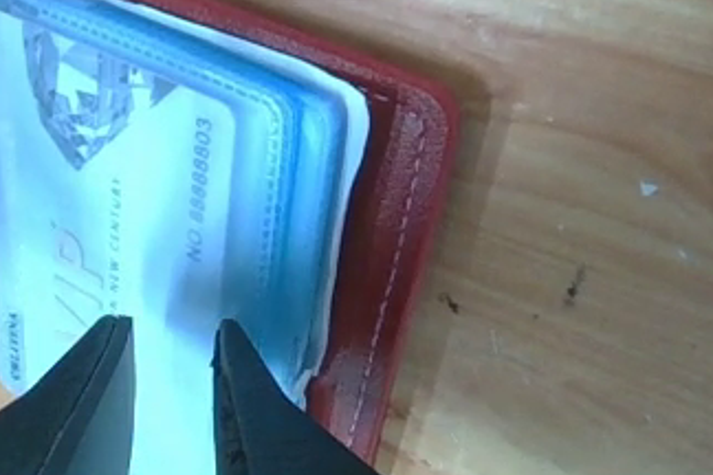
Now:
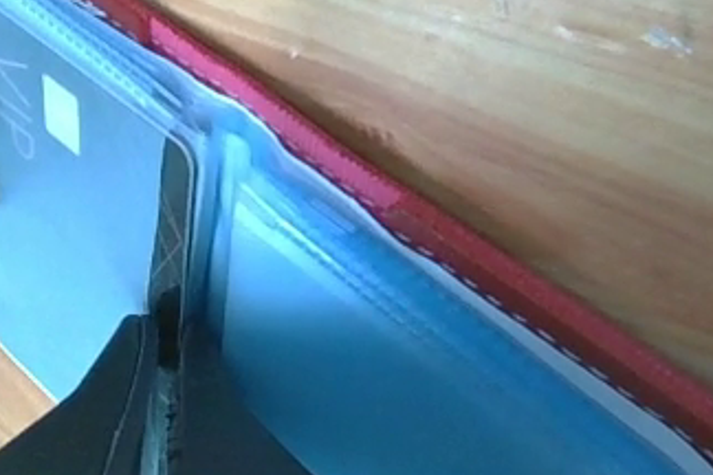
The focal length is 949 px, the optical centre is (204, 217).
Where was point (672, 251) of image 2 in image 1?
[385, 37]
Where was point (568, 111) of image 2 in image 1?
out of view
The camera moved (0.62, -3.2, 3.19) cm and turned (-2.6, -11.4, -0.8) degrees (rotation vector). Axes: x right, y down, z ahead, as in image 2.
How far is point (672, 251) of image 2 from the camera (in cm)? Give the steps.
In image 1: (385, 37)
Lens distortion: small
Corrected for the turn = (385, 37) rotated by (2.6, 11.4, 0.8) degrees = (597, -17)
Disparity in y = -17 - 251 = -268 px
Pixels from centre = -17 - 217 = -234 px
Depth = (focal length * move down - pixels from centre * move ahead) / disparity = (949 * (-3.2) - (-234) * 3.19) / (-268) = (-3036.8 - (-746.46)) / (-268) = -2290.34 / (-268) = 8.5 cm
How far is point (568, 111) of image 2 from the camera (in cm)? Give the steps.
In image 1: out of view, so can't triangulate
Estimated depth ≈ 8.7 cm
